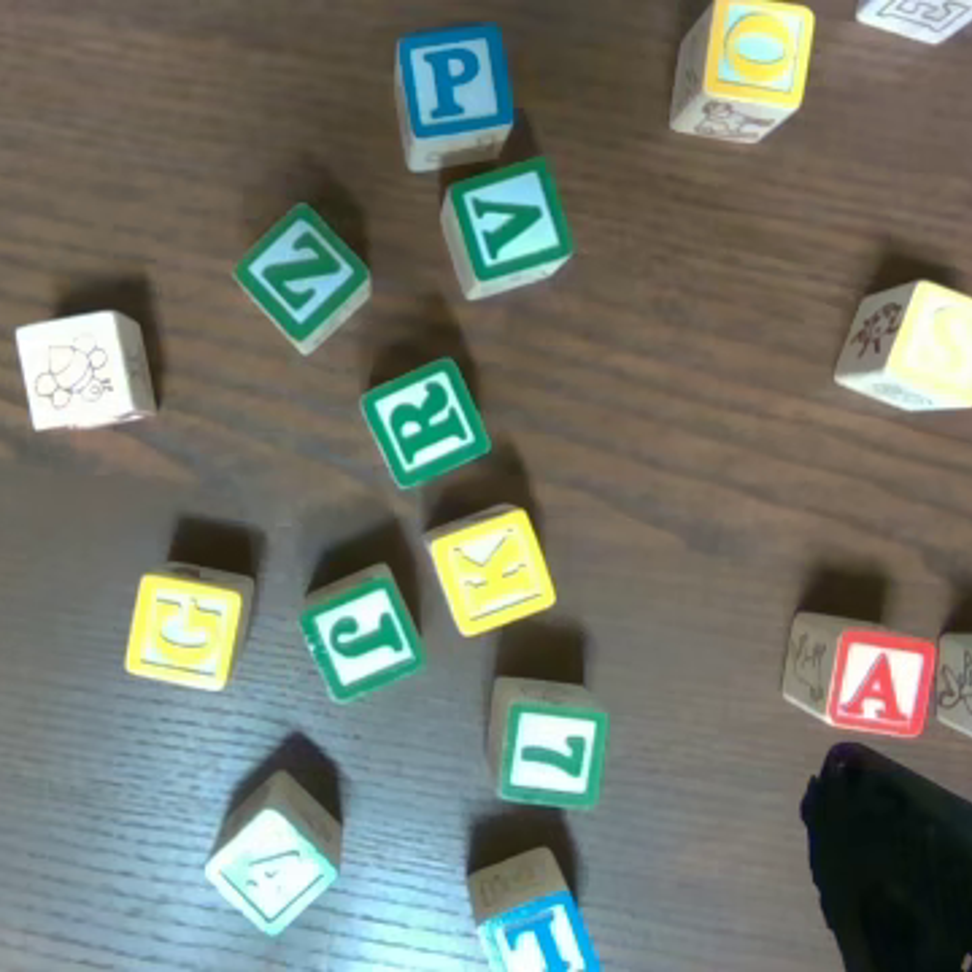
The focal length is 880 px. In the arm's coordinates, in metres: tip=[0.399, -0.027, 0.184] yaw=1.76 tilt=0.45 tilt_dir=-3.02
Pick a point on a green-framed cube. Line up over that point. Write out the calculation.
Green-framed cube: at (303, 279)
Going straight down, the gripper lands at: (358, 599)
Error right in the image ~ -0.017 m
Error up in the image ~ 0.092 m
Image right, in the arm's axes = (cos(yaw), sin(yaw)) = (cos(1.76), sin(1.76)) = (-0.188, 0.982)
Image up, in the arm's axes = (-sin(yaw), cos(yaw)) = (-0.982, -0.188)
Move = error right * image right + error up * image up = -0.017 * (-0.188, 0.982) + 0.092 * (-0.982, -0.188) = (-0.087, -0.034) m
Goal = tip + move = (0.399, -0.027) + (-0.087, -0.034) = (0.312, -0.061) m
Distance to move = sqrt((-0.087)**2 + (-0.034)**2) = 0.093 m
Lined up before the move (within 0.02 m)? 0.093 >= 0.02, so no
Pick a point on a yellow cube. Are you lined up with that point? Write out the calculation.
Yellow cube: at (484, 549)
Going straight down, the gripper lands at: (358, 599)
Error right in the image ~ 0.036 m
Error up in the image ~ 0.014 m
Image right, in the arm's axes = (cos(yaw), sin(yaw)) = (cos(1.76), sin(1.76)) = (-0.188, 0.982)
Image up, in the arm's axes = (-sin(yaw), cos(yaw)) = (-0.982, -0.188)
Move = error right * image right + error up * image up = 0.036 * (-0.188, 0.982) + 0.014 * (-0.982, -0.188) = (-0.021, 0.033) m
Goal = tip + move = (0.399, -0.027) + (-0.021, 0.033) = (0.378, 0.006) m
Distance to move = sqrt((-0.021)**2 + 0.033**2) = 0.039 m
Lined up (within 0.02 m)? 0.039 >= 0.02, so no
